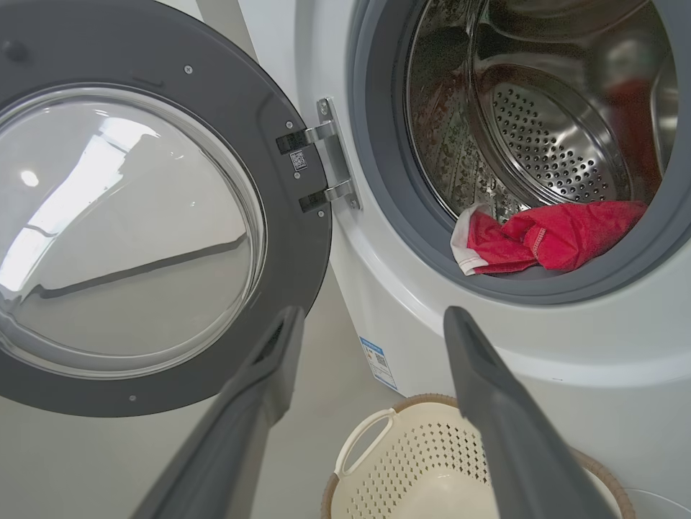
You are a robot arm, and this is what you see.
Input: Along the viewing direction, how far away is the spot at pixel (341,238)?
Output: Maybe 19.8 inches.
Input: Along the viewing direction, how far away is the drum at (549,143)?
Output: Maybe 20.4 inches.
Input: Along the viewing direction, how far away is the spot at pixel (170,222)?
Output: Maybe 14.6 inches.
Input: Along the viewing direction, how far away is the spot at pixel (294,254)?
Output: Maybe 17.2 inches.
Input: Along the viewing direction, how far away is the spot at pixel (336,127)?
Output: Maybe 16.1 inches.
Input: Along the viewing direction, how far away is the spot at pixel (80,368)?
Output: Maybe 14.9 inches.
